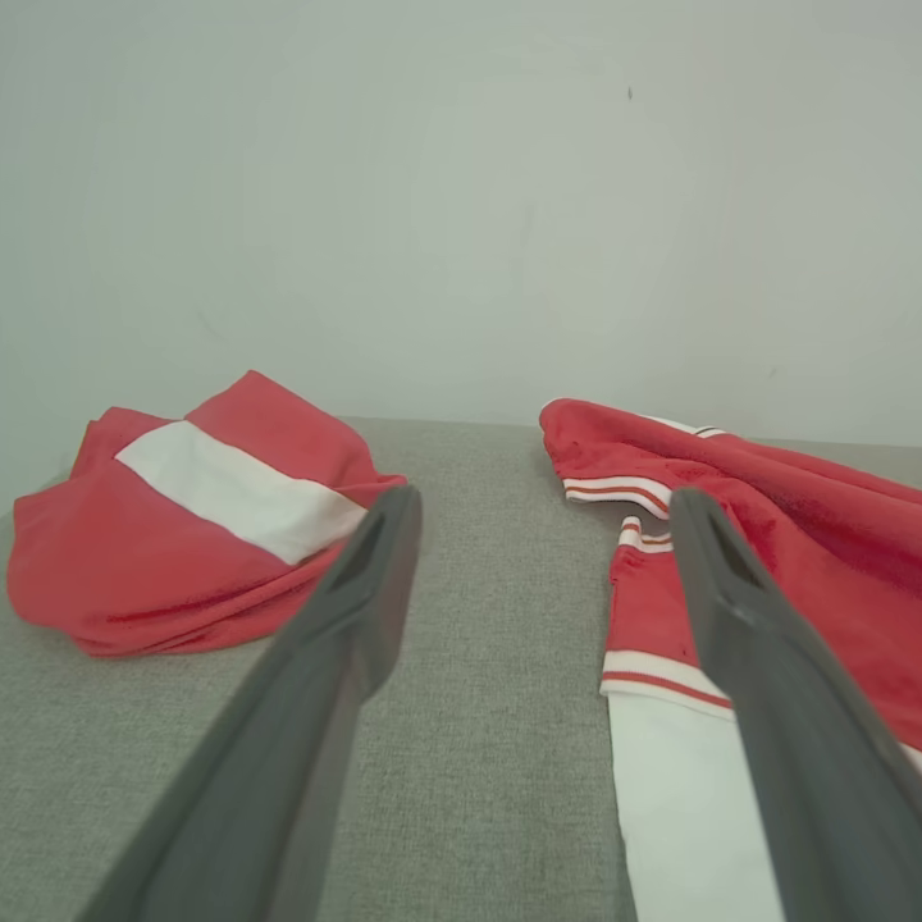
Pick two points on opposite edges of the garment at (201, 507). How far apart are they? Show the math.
Physical size ≈ 14.9 cm
Opposite edges: (75, 641), (304, 401)
Apparent size = √((304 − 75)² + (641 − 401)²) = 332 px
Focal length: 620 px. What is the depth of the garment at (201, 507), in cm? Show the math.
Distance = focal length × physical size ÷ apparent size = 620 × 14.9 ÷ 332 = 27.8 cm
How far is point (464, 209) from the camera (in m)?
0.586
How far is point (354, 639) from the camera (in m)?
0.080
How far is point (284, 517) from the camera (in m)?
0.276
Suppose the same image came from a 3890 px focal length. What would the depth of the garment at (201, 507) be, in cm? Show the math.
Distance = focal length × physical size ÷ apparent size = 3890 × 14.9 ÷ 332 = 174.6 cm
